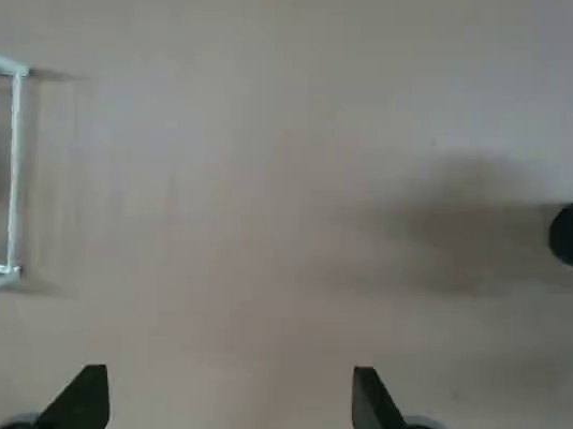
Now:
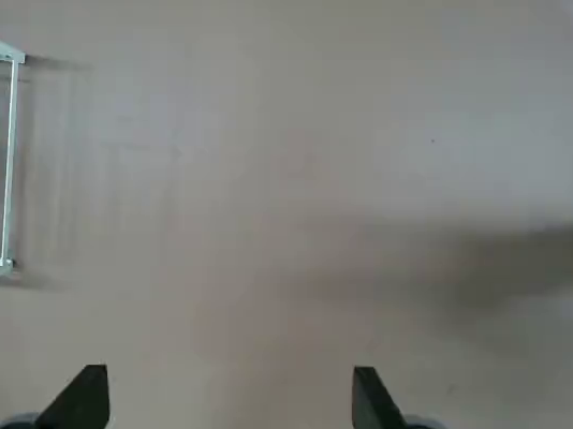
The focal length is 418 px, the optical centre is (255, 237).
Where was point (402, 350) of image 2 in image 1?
[404, 352]
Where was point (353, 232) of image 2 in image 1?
[352, 235]
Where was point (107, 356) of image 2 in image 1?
[109, 358]
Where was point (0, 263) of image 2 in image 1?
[7, 270]
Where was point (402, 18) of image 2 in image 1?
[397, 21]
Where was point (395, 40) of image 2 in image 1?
[390, 42]
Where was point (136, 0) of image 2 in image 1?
[133, 11]
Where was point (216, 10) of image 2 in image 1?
[211, 18]
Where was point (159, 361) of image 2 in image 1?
[162, 365]
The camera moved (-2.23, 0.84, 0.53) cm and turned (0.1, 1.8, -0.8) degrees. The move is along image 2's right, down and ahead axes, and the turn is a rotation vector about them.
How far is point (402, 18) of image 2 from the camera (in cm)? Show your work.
In image 1: (397, 21)
Lens distortion: small
With the camera's turn undone = (397, 21) rotated by (-0.1, -1.8, 0.8) degrees = (385, 26)
Parallax in x = 385 − 402 = -17 px
Pixels from centre = 385 − 255 = 130 px
Depth = (focal length × move right − pixels from centre × move ahead) / parallax = (418 × (-2.23) − 130 × 0.53) / (-17) = (-932.14 − 68.9) / (-17) = -1001.04 / (-17) = 58.9 cm
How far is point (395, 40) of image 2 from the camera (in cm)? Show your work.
In image 1: (390, 42)
Lens distortion: small
With the camera's turn undone = (390, 42) rotated by (-0.1, -1.8, 0.8) degrees = (378, 47)
Parallax in x = 378 − 395 = -17 px
Pixels from centre = 378 − 255 = 123 px
Depth = (focal length × move right − pixels from centre × move ahead) / parallax = (418 × (-2.23) − 123 × 0.53) / (-17) = (-932.14 − 65.19) / (-17) = -997.33 / (-17) = 58.7 cm
